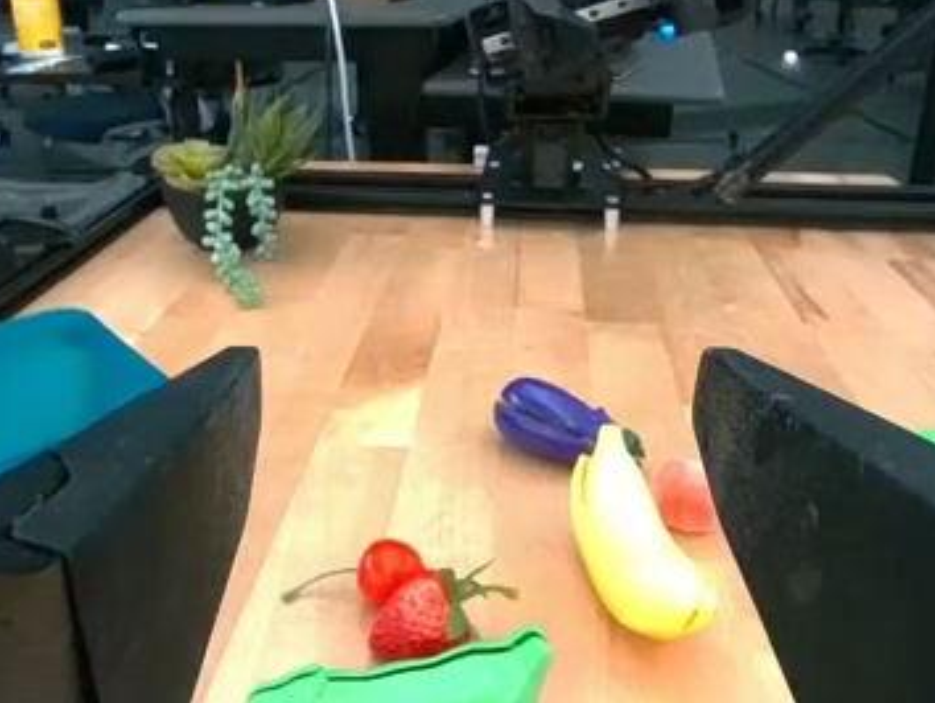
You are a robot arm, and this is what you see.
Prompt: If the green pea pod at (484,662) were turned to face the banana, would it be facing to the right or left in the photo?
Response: Right.

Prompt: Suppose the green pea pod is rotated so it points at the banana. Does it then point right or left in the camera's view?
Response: Right.

